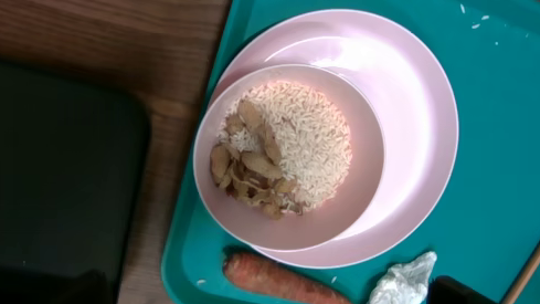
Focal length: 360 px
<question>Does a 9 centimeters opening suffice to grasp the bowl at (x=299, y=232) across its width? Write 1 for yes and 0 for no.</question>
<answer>0</answer>
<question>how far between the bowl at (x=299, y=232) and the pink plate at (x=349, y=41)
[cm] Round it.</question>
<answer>14 centimeters</answer>
